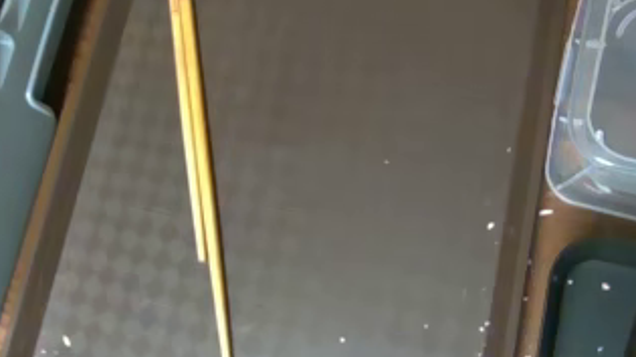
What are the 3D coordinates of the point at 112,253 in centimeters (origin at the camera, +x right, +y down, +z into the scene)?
(-13.3, 4.7, 42.3)

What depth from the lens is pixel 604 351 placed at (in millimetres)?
337

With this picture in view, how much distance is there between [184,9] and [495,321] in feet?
0.911

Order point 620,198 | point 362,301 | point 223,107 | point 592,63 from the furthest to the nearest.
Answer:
point 223,107, point 362,301, point 620,198, point 592,63

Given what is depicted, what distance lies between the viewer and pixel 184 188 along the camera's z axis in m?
0.417

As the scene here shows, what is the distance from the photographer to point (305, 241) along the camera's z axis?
0.390 metres

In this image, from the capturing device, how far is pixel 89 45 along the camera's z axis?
1.491ft

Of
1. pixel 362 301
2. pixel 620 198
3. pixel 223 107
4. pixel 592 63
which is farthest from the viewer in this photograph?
pixel 223 107

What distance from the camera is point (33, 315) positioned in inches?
16.91

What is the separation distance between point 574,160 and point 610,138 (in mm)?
22

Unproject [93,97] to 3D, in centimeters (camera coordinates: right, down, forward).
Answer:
(-15.5, -5.6, 44.6)

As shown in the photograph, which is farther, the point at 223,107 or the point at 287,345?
the point at 223,107

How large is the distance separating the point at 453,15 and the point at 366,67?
0.060 metres

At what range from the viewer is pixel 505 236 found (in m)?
0.360

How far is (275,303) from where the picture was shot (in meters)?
0.389

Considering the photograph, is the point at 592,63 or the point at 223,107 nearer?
the point at 592,63

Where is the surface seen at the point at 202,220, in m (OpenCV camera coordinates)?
(-0.072, 0.026, 0.410)

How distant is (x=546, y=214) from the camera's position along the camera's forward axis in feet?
1.175

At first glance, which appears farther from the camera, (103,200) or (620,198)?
(103,200)

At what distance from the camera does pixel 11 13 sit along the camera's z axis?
0.403 meters

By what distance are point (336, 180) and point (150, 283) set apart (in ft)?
0.438

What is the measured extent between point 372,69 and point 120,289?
8.26 inches

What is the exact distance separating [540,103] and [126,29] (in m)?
0.279
